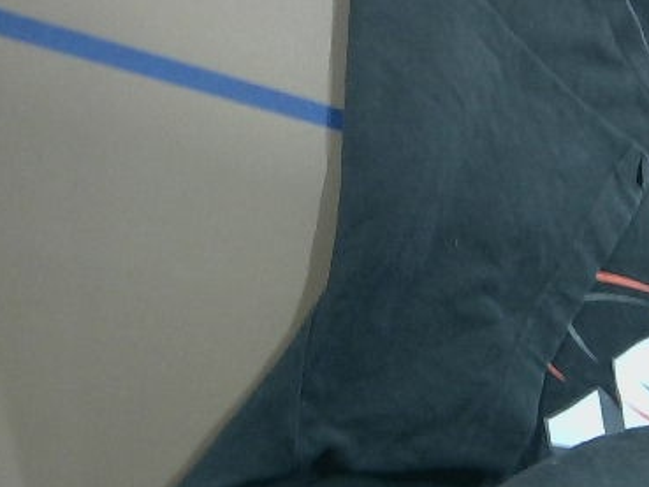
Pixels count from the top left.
Verify: the spot at x=641, y=407 has smaller depth from the camera than the spot at x=197, y=152. (Y/N)

N

The spot at x=247, y=389 to the spot at x=13, y=187, how far in millimeters? A rough figure will do.

As the crow flies, the spot at x=247, y=389 to the spot at x=13, y=187 is 122 millimeters.

Tell me how far into the scene the spot at x=247, y=389 sits, measured from the camera. Use millimeters. A rough figure will do.

The picture puts the spot at x=247, y=389 at a depth of 348 millimeters.

For this image, is the spot at x=155, y=87 less than 810 millimeters away from the camera? (Y/N)

Y

